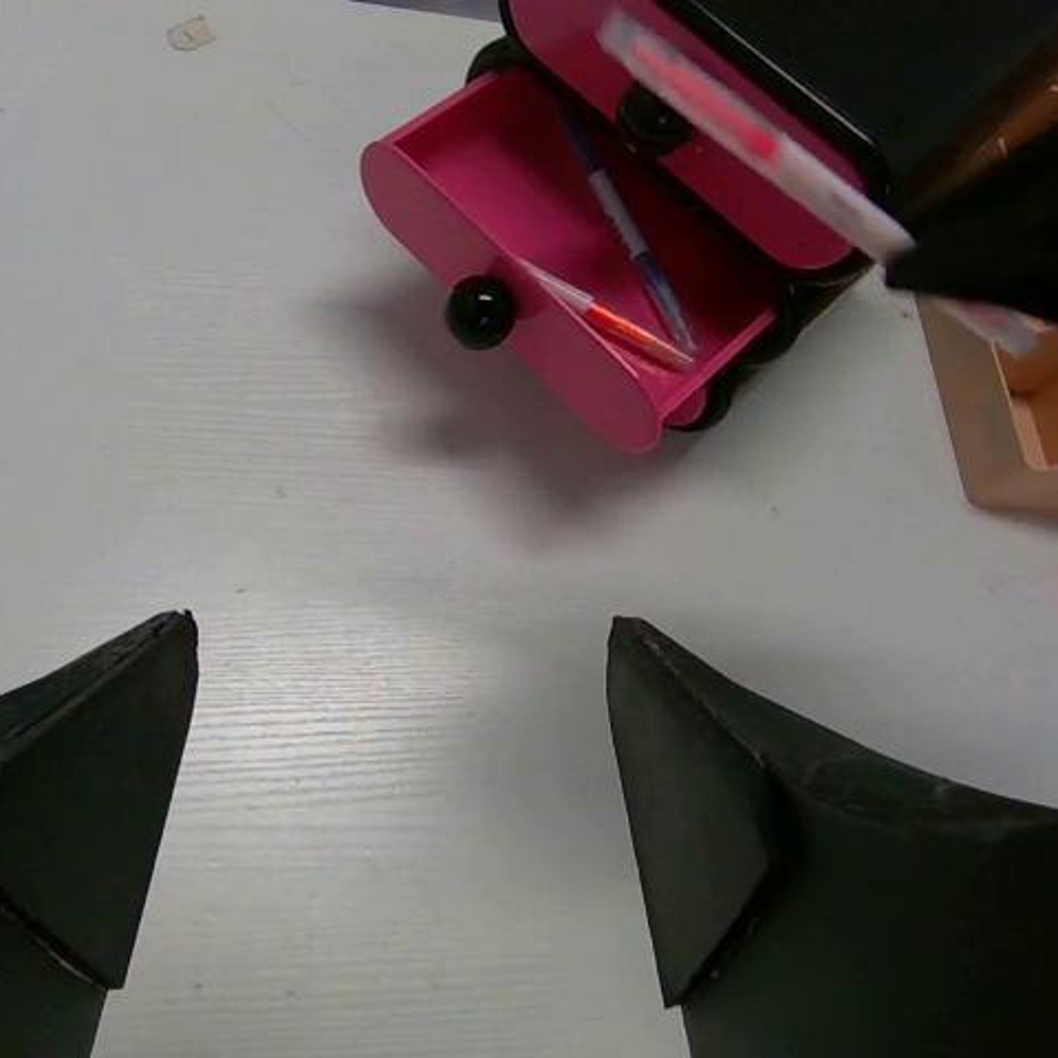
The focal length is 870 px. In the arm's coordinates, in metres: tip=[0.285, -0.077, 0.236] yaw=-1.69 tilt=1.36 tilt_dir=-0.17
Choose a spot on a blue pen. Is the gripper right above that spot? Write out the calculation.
Blue pen: pixel (622, 219)
Spot straight below the gripper: (291, 825)
Error right in the image ≈ 0.124 m
Error up in the image ≈ 0.262 m
Image right, in the arm's axes = (cos(yaw), sin(yaw)) = (cos(-1.69), sin(-1.69)) = (-0.119, -0.993)
Image up, in the arm's axes = (-sin(yaw), cos(yaw)) = (0.993, -0.119)
Move = error right × image right + error up × image up = 0.124 × (-0.119, -0.993) + 0.262 × (0.993, -0.119) = (0.245, -0.154) m
New position = tip + move = (0.285, -0.077) + (0.245, -0.154) = (0.530, -0.231) m
Length of the move = √(0.245² + (-0.154)²) = 0.289 m
Lined up (within 0.02 m)? 0.289 ≥ 0.02, so no
